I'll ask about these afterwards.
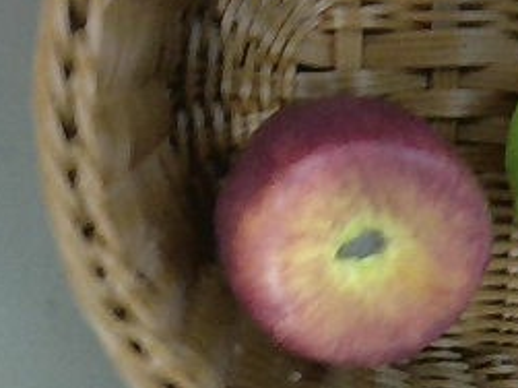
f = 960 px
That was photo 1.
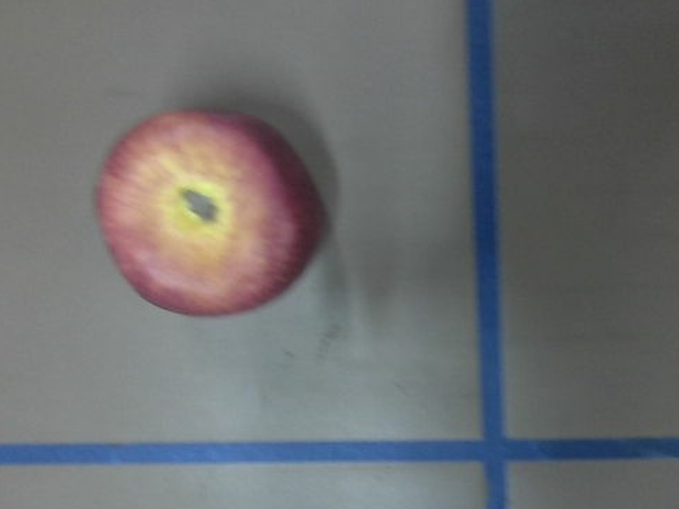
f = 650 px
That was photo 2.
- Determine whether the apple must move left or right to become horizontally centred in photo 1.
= left
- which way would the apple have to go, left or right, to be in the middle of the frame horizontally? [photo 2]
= right
